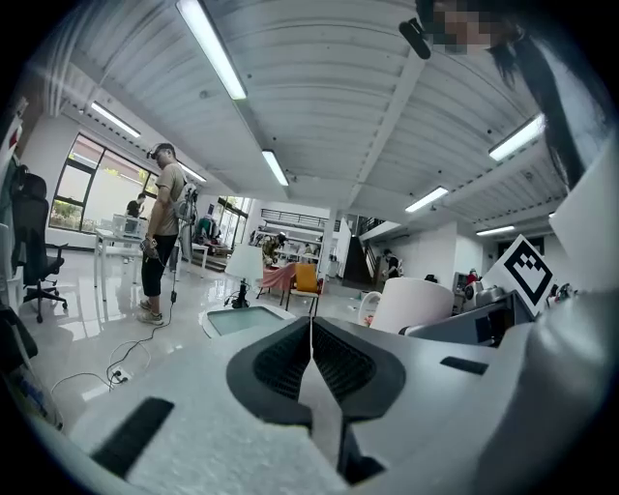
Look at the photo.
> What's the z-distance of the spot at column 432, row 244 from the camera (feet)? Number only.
13.5
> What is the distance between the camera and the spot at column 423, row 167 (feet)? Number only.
6.7
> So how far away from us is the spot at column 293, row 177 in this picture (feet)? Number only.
9.6
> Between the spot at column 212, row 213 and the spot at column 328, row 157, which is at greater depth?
spot at column 212, row 213
